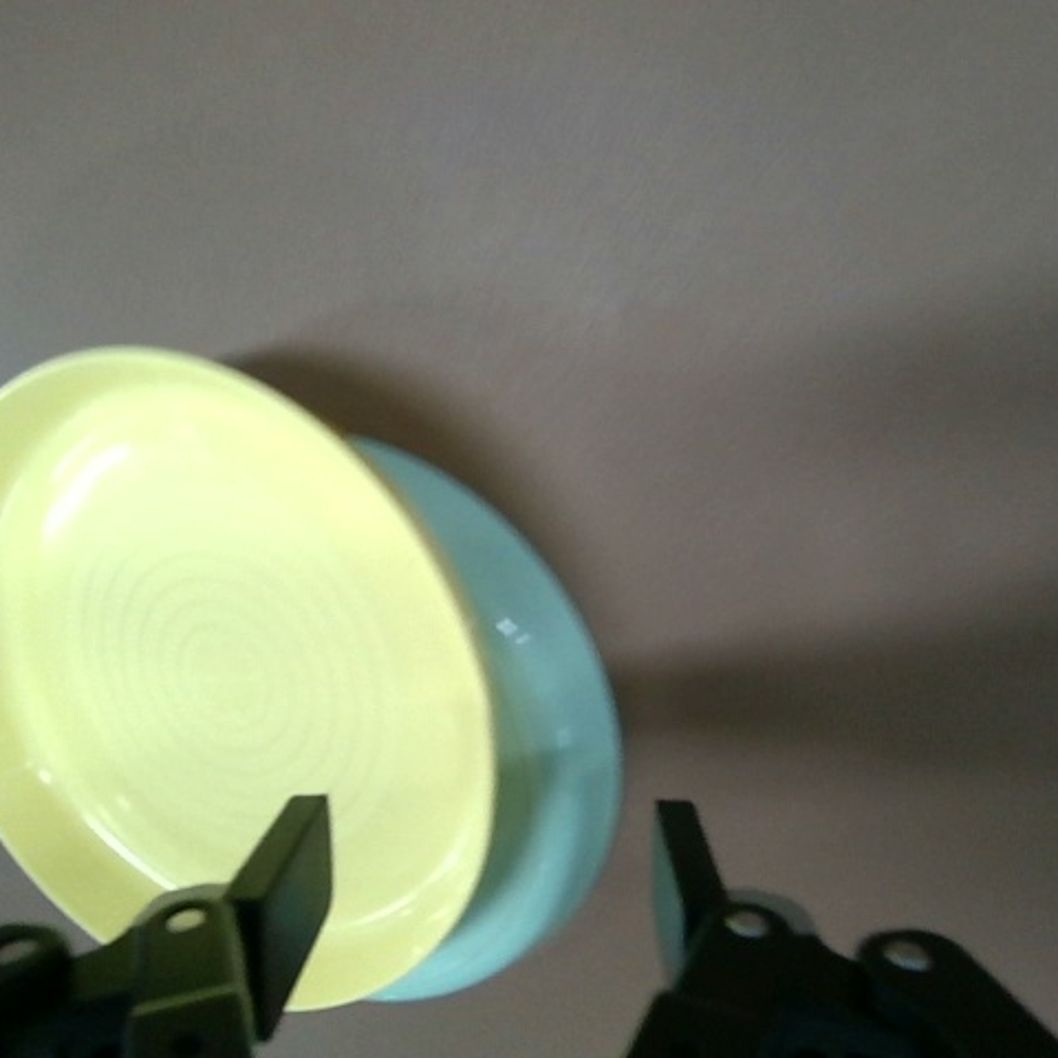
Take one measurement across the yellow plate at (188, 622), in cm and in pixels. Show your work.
Actual size ≈ 18.0 cm
Edges: (2, 388), (408, 968)
Size in the image = √((408 - 2)² + (968 - 388)²) = 708 px
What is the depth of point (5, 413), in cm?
22.4
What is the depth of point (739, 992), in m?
0.098
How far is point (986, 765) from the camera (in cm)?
19.4
